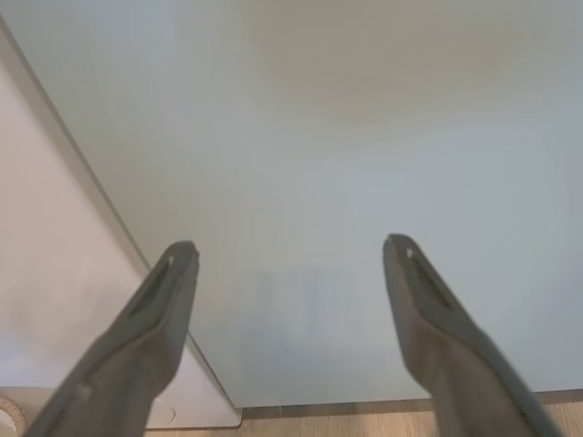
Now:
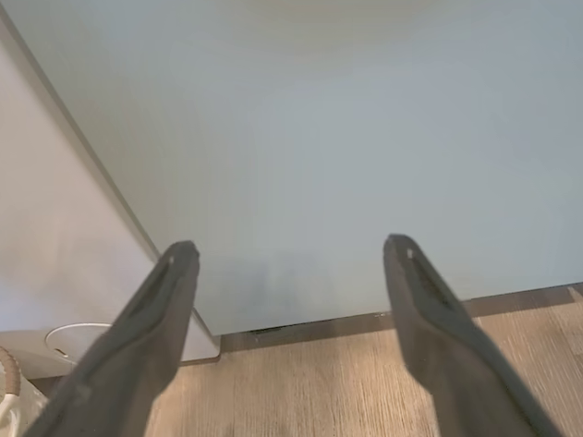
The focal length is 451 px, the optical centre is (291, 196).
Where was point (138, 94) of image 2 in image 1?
[177, 177]
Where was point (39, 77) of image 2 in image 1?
[74, 153]
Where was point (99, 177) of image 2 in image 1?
[129, 252]
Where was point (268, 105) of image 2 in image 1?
[317, 195]
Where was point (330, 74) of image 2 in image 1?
[389, 167]
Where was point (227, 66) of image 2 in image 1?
[277, 155]
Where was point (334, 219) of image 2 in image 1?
[377, 307]
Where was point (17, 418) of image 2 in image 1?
out of view
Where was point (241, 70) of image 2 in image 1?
[291, 159]
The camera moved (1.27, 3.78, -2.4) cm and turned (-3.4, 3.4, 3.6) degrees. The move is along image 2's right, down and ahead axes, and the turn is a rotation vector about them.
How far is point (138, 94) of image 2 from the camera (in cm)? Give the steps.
In image 1: (177, 177)
Lens distortion: small
With the camera's turn undone = (177, 177) rotated by (3.4, -3.4, -3.6) degrees = (146, 158)
Shift in y = 158 − 94 = 64 px
Pixels from centre = 158 − 196 = -38 px
Depth = (focal length × move down − pixels from centre × move ahead) ÷ shift = (451 × 3.78 − (-38) × (-2.4)) ÷ 64 = (1704.78 − 91.2) ÷ 64 = 1613.58 ÷ 64 = 25.2 cm
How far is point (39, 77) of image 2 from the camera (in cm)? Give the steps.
In image 1: (74, 153)
Lens distortion: small
With the camera's turn undone = (74, 153) rotated by (3.4, -3.4, -3.6) degrees = (35, 139)
Shift in y = 139 − 77 = 62 px
Pixels from centre = 139 − 196 = -57 px
Depth = (focal length × move down − pixels from centre × move ahead) ÷ shift = (451 × 3.78 − (-57) × (-2.4)) ÷ 62 = (1704.78 − 136.8) ÷ 62 = 1567.98 ÷ 62 = 25.3 cm
